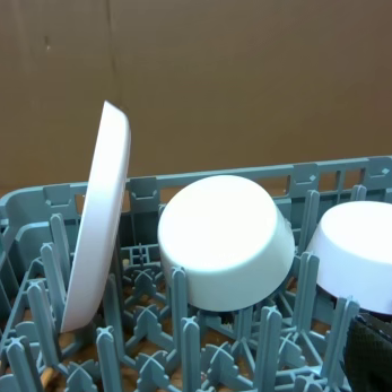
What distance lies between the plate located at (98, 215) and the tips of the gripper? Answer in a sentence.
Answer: The distance from the fingertips to the plate located at (98, 215) is 0.128 metres.
